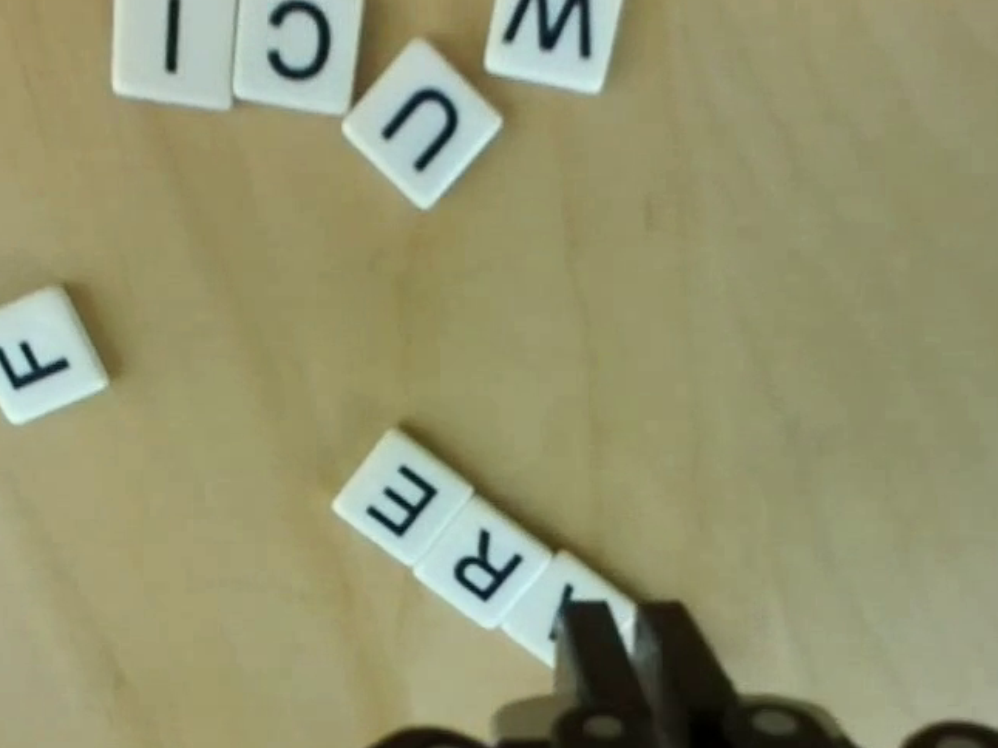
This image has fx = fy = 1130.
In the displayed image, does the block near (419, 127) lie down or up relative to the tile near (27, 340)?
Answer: up
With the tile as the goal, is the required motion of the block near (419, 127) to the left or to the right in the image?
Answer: left
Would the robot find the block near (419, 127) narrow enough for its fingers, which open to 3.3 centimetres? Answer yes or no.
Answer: yes
